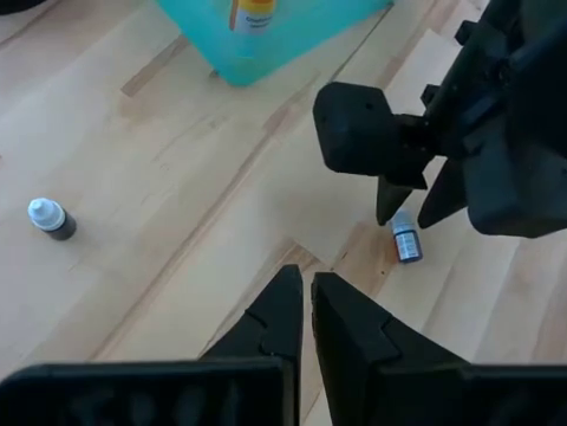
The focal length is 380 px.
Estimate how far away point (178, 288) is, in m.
0.27
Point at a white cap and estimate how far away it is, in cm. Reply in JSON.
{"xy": [45, 211], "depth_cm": 22.7}
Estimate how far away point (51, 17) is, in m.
0.31
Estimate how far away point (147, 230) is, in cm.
27.6
